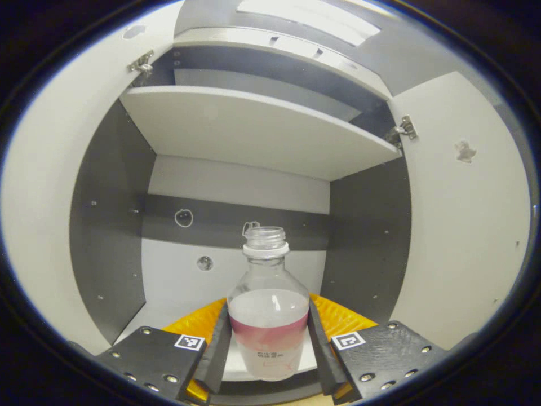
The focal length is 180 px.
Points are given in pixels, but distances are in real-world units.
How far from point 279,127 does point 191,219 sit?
294mm

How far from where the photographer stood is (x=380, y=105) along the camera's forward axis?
1.052 ft

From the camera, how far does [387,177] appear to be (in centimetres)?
32.5

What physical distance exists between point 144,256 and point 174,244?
0.308 feet

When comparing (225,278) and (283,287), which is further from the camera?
(225,278)

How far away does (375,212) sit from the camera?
13.75 inches

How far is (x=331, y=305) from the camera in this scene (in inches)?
4.27

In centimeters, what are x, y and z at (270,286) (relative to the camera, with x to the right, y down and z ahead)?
(0.0, 6.0, 10.3)

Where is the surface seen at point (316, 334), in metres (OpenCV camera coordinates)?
(0.028, 0.086, 0.075)

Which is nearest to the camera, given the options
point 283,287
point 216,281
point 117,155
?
point 283,287

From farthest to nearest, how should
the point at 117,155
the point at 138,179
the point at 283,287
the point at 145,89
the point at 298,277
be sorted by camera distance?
the point at 298,277 → the point at 138,179 → the point at 117,155 → the point at 145,89 → the point at 283,287

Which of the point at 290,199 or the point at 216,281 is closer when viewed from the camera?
the point at 216,281

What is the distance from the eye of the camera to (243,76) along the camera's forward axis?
30.1 cm

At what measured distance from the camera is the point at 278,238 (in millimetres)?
111

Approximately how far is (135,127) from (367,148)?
0.434 m

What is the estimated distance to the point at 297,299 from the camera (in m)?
0.100

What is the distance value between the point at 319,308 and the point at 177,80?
526 millimetres

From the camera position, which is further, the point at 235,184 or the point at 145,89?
the point at 235,184

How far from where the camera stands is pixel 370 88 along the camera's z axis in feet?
0.919

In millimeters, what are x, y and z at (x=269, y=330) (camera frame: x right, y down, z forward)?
(0, 92, 87)

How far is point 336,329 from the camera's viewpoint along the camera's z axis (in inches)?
3.07

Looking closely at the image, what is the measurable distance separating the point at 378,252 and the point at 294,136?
31.3 cm

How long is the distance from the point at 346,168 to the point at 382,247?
231 mm
